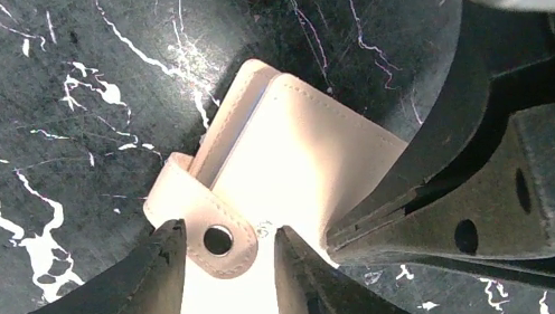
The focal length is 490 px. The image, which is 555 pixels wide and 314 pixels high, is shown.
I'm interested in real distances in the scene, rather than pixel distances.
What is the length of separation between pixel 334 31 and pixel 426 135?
2.62 inches

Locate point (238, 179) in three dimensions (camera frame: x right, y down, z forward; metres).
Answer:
(-0.013, 0.008, 0.160)

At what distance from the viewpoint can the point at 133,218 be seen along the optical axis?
17.4 cm

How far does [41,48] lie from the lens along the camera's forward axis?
0.463 ft

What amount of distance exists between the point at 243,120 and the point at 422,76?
84 millimetres

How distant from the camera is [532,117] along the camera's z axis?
7.7cm

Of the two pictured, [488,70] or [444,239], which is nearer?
[488,70]

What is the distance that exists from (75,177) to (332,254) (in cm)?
9.5

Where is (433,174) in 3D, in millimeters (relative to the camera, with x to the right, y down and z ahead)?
(38, 5, 123)

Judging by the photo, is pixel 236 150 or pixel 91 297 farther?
pixel 236 150

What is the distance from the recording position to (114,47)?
15.0 centimetres

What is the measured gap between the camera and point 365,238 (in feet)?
0.511

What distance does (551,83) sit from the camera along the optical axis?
0.274 ft

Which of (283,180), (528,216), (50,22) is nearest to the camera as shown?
(528,216)

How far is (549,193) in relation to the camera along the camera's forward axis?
7.2cm

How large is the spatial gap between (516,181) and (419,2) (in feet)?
0.394

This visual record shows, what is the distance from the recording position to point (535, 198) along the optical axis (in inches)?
2.92

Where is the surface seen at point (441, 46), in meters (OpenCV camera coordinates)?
(0.064, -0.043, 0.198)

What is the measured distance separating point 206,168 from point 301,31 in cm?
5.8

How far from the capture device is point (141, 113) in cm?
16.1

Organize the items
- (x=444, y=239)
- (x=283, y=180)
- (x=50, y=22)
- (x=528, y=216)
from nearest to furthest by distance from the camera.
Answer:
(x=528, y=216), (x=444, y=239), (x=50, y=22), (x=283, y=180)

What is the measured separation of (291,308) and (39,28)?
0.108 m

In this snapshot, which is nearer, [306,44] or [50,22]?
[50,22]
